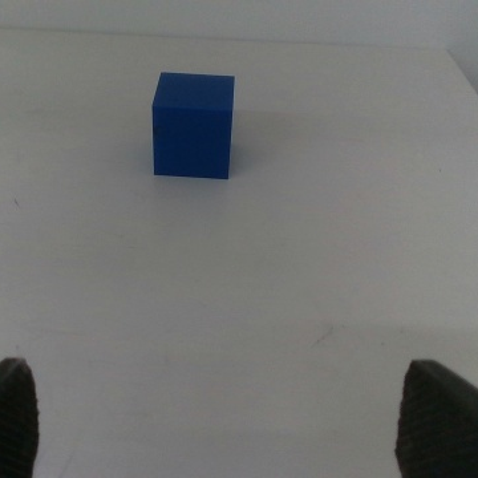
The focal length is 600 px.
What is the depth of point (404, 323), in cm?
31.5
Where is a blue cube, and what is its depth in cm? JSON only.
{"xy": [193, 122], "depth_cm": 38.4}
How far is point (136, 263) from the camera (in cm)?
34.6
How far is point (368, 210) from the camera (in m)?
0.395
